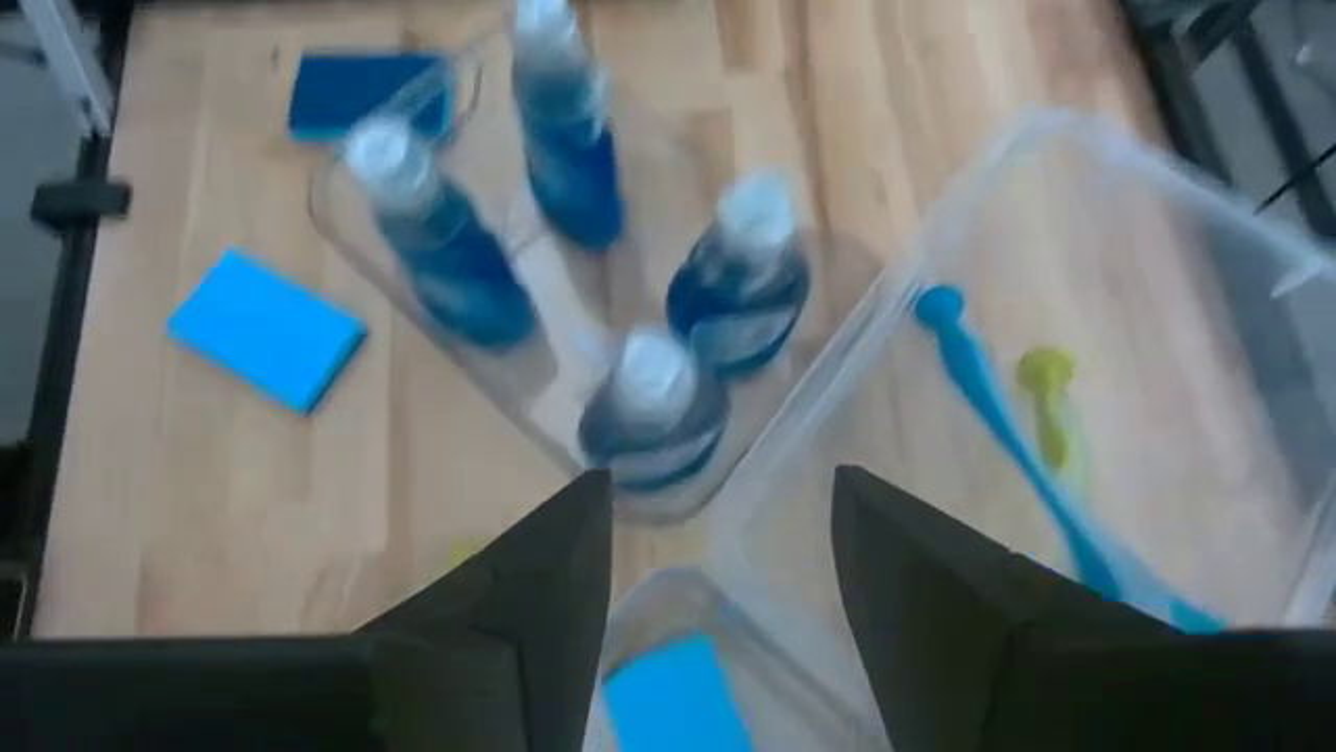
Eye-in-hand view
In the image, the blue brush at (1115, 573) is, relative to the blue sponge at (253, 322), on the right.
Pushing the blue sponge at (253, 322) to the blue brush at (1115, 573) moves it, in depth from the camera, closer
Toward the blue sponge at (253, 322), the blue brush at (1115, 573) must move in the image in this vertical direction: up.
